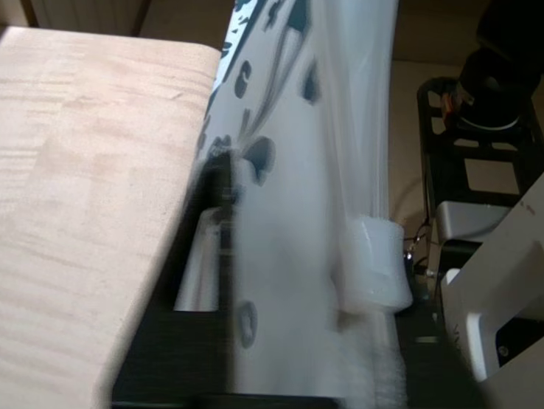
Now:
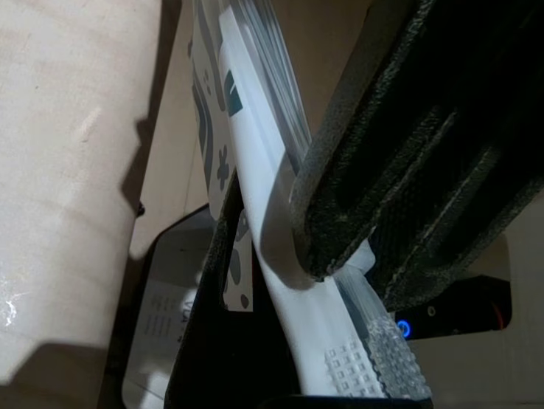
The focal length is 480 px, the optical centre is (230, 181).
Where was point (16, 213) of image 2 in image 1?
[122, 263]
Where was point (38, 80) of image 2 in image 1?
[132, 180]
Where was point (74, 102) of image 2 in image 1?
[155, 190]
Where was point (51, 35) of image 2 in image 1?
[138, 152]
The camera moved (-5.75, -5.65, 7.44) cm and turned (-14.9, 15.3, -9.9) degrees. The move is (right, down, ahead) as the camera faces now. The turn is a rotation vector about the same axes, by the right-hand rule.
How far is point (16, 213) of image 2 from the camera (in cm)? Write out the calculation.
Match in image 1: (122, 263)
Lens distortion: small
Without the rotation = (122, 263) rotated by (14.9, -15.3, 9.9) degrees = (-27, 105)
Parallax in y = 105 − 213 = -108 px
Pixels from centre = 105 − 181 = -76 px
Depth = (focal length × move down − pixels from centre × move ahead) / parallax = (480 × (-5.65) − (-76) × 7.44) / (-108) = (-2712 − (-565.44)) / (-108) = -2146.56 / (-108) = 19.9 cm
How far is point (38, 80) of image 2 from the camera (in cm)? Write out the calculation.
Match in image 1: (132, 180)
Lens distortion: small
Without the rotation = (132, 180) rotated by (14.9, -15.3, 9.9) degrees = (-7, 13)
Parallax in y = 13 − 80 = -67 px
Pixels from centre = 13 − 181 = -168 px
Depth = (focal length × move down − pixels from centre × move ahead) / parallax = (480 × (-5.65) − (-168) × 7.44) / (-67) = (-2712 − (-1249.92)) / (-67) = -1462.08 / (-67) = 21.8 cm
